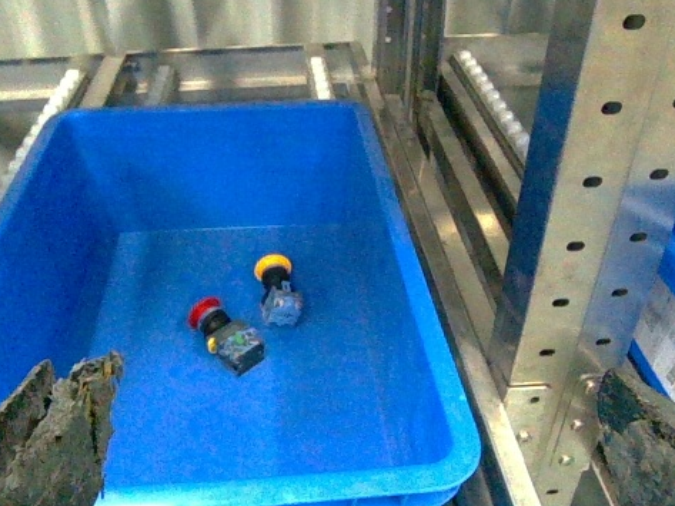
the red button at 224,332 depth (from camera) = 55 centimetres
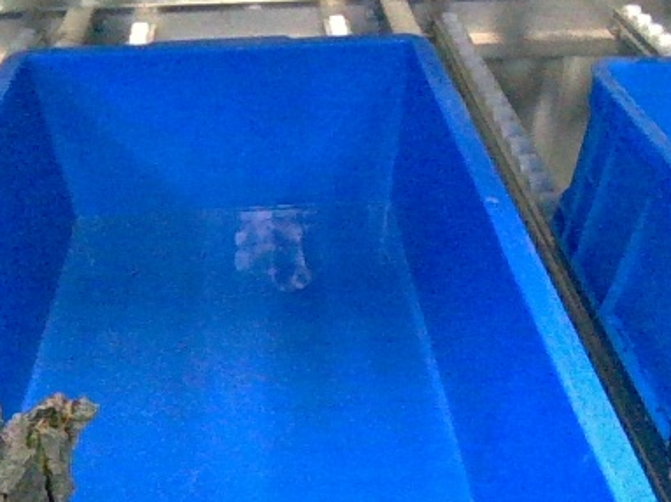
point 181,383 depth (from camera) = 54 centimetres
